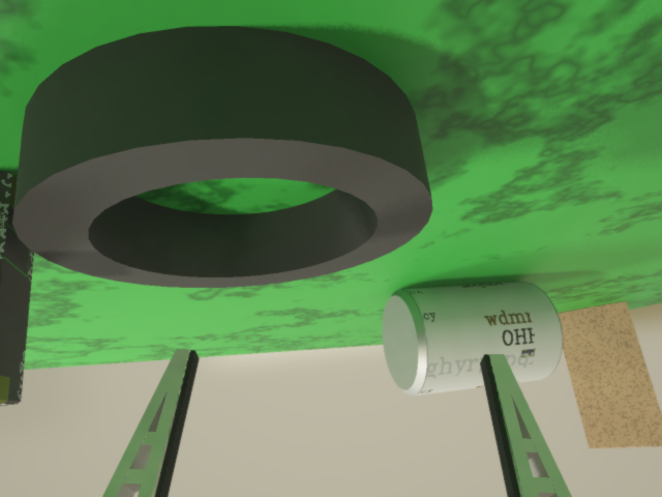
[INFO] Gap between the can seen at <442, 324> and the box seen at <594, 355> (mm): 252
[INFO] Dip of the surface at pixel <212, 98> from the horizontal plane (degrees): 90
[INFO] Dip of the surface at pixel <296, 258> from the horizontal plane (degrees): 90
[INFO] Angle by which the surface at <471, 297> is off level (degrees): 52
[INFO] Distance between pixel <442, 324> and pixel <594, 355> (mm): 372
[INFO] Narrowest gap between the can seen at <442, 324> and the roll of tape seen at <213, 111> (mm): 141
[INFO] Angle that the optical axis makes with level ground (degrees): 18
